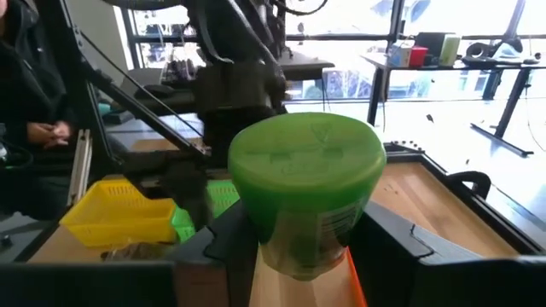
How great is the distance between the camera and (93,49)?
0.524 meters

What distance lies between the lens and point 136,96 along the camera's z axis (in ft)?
2.614

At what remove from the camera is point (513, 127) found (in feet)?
10.018

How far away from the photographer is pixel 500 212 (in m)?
0.463

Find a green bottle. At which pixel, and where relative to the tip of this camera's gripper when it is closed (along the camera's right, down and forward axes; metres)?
(304, 192), offset (-0.005, -0.010, -0.049)

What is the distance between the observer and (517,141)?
2.773 meters

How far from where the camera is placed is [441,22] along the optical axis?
314.5cm

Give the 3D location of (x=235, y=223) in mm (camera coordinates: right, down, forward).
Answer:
(-12, 19, 75)

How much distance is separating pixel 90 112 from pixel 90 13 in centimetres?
291.5

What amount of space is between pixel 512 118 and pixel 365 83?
5.310ft

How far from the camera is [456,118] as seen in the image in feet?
11.237

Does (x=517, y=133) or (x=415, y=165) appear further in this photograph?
(x=517, y=133)

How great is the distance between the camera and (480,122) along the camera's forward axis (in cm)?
320.2

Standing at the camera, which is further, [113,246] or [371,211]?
[113,246]

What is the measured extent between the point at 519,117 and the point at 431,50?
1.809 m

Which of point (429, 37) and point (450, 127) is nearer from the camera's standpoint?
point (429, 37)

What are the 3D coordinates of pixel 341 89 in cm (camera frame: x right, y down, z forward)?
(80.2, -80.7, 349.1)

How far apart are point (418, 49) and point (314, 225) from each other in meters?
2.388
